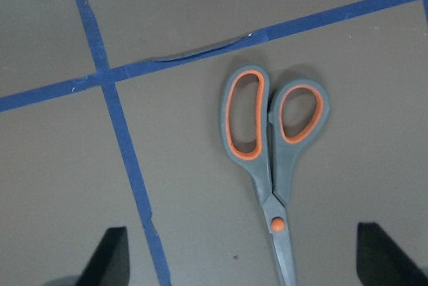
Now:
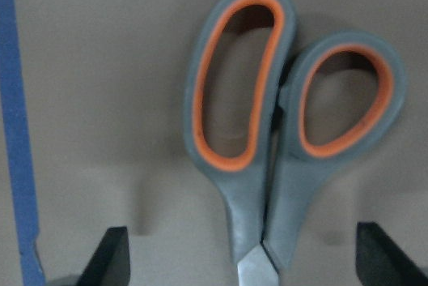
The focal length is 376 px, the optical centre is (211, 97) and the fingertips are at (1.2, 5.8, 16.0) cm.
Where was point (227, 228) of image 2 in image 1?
[253, 189]
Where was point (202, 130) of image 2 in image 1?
[232, 141]
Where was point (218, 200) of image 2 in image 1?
[246, 176]
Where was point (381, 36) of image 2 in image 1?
[313, 76]
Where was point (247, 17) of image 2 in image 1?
[243, 80]
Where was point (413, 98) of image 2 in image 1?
[333, 106]
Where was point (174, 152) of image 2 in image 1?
[218, 156]
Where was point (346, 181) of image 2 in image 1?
[310, 152]
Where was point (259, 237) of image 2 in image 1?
[271, 190]
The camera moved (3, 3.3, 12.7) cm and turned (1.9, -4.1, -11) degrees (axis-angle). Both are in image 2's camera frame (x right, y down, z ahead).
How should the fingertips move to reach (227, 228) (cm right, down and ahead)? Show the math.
In image 1: (253, 189)
Lens distortion: small
Without the rotation = (253, 189) rotated by (-1.9, 4.1, 11) degrees = (261, 212)
Shift in x = 261 - 227 = 34 px
Pixels from centre = 261 - 211 = 50 px
Depth = (focal length * move right - pixels from centre * move ahead) / shift = (376 * 3 - 50 * 12.7) / 34 = (1128 - 635) / 34 = 493 / 34 = 14.5 cm
Right of the camera = (x - centre x) * depth / focal length = (227 - 211) * 14.5 / 376 = 0.6 cm
Down from the camera = (y - centre y) * depth / focal length = (228 - 97) * 14.5 / 376 = 5.1 cm
Offset = (right, down, depth) - fingertips = (0.6, 5.1, 14.5) - (1.2, 5.8, 16.0) = (-0.6, -0.7, -1.5) cm
Would the fingertips close on that exact spot? yes
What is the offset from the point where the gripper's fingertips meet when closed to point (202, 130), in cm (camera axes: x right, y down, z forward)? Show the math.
In image 1: (232, 141)
Lens distortion: small
Without the rotation = (232, 141) rotated by (-1.9, 4.1, 11) degrees = (249, 160)
Shift in x = 249 - 202 = 47 px
Pixels from centre = 249 - 211 = 38 px
Depth = (focal length * move right - pixels from centre * move ahead) / shift = (376 * 3 - 38 * 12.7) / 47 = (1128 - 482.6) / 47 = 645.4 / 47 = 13.7 cm
Right of the camera = (x - centre x) * depth / focal length = (202 - 211) * 13.7 / 376 = -0.3 cm
Down from the camera = (y - centre y) * depth / focal length = (130 - 97) * 13.7 / 376 = 1.2 cm
Offset = (right, down, depth) - fingertips = (-0.3, 1.2, 13.7) - (1.2, 5.8, 16.0) = (-1.5, -4.6, -2.3) cm
Would the fingertips close on that exact spot? no
